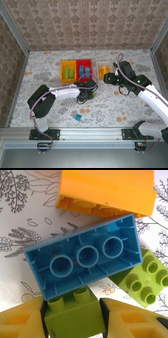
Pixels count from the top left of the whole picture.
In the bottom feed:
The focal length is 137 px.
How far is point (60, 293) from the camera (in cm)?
7.8
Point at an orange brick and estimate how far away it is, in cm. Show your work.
Position in the image: (106, 191)
Opposite edges: (58, 193), (156, 193)
Apparent size = 156 − 58 = 98 px
Real size ≈ 4.7 cm
Distance from the camera = focal length × real size / apparent size = 137 × 4.7 / 98 = 6.6 cm
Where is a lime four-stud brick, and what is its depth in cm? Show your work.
Position in the image: (142, 278)
Opposite edges: (127, 293), (160, 261)
Apparent size = √((160 − 127)² + (293 − 261)²) = 46 px
Real size ≈ 3.1 cm
Distance from the camera = focal length × real size / apparent size = 137 × 3.1 / 46 = 9.2 cm
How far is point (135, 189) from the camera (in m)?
0.06
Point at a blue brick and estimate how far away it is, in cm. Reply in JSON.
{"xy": [85, 259], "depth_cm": 8.6}
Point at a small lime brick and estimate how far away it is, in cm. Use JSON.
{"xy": [71, 322], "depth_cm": 7.6}
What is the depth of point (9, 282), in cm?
9.5
